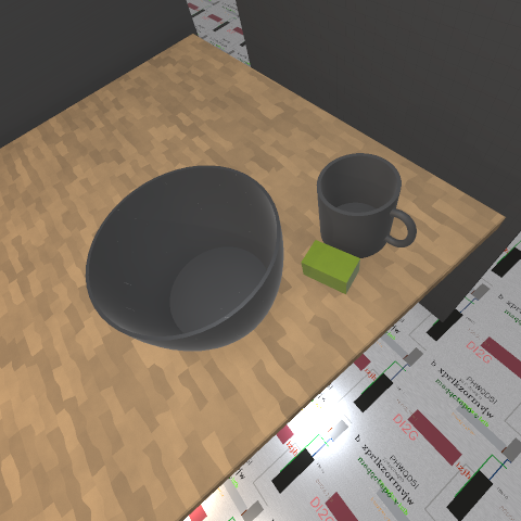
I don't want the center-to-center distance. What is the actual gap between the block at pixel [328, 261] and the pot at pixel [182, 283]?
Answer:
2.9 cm.
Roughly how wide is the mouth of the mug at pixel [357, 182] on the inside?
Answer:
8.8 cm.
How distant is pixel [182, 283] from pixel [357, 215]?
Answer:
26.3 cm.
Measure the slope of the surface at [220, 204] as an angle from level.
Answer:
78 degrees.
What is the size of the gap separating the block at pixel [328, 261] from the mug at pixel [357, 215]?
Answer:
1.0 cm.
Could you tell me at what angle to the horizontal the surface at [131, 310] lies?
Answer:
78 degrees.
